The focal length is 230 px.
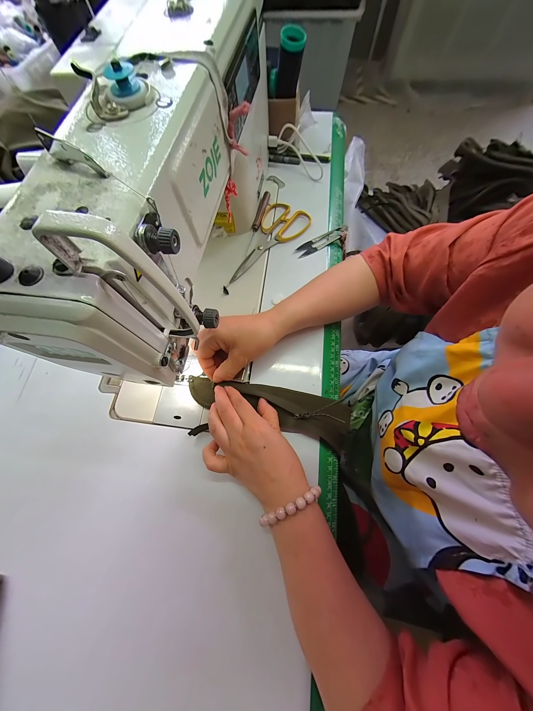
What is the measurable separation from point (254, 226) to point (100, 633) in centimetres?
56.6

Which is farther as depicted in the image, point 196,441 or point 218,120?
point 196,441

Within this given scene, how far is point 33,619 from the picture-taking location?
0.797 feet

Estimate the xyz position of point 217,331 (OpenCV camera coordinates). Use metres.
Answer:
(-0.057, -0.028, 0.270)

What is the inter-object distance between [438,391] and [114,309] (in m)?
0.312

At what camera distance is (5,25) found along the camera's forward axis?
124.5cm

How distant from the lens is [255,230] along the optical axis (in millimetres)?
407

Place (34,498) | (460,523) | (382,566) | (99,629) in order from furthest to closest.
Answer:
(382,566)
(34,498)
(99,629)
(460,523)

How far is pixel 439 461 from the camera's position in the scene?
23.2cm

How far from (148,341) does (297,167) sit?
48.7 cm

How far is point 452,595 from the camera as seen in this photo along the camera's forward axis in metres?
0.195

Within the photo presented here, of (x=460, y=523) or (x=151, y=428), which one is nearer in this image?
(x=460, y=523)

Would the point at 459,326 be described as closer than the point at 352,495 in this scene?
Yes

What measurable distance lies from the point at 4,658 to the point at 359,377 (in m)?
0.570

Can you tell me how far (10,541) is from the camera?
27.6 cm

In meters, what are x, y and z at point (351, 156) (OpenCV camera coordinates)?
(0.257, -0.605, 0.703)

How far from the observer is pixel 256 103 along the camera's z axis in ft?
1.113

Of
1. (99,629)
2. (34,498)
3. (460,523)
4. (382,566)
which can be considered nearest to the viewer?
(460,523)

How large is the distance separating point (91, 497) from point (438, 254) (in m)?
0.494

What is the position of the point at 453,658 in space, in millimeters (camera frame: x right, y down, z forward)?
(147, 238, 183)

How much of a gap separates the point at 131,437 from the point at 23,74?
2.109 meters

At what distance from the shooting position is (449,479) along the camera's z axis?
22.5 centimetres

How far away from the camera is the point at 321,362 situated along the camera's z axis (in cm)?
32.9
